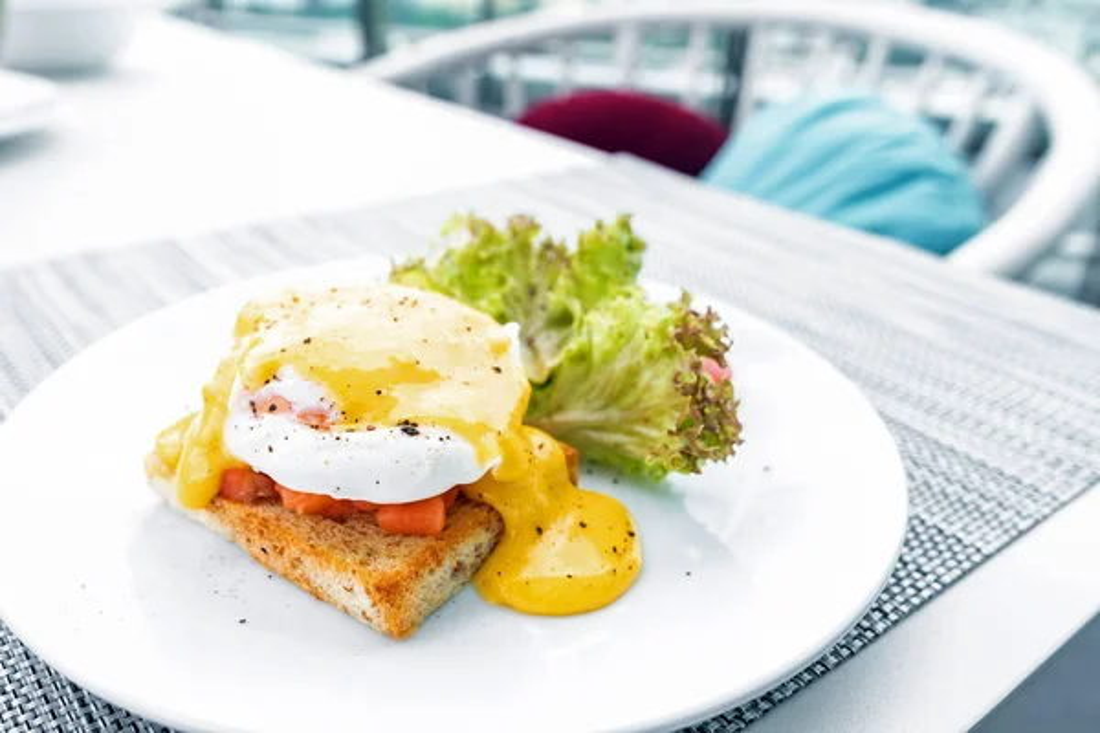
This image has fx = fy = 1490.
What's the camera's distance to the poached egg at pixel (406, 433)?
37.9 centimetres
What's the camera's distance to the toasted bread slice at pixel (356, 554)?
37.9 centimetres
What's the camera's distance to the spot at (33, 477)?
39.0 centimetres
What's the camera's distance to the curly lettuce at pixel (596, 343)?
44.6 centimetres
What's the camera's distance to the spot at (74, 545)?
37.3 centimetres
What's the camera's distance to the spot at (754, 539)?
39.2 centimetres
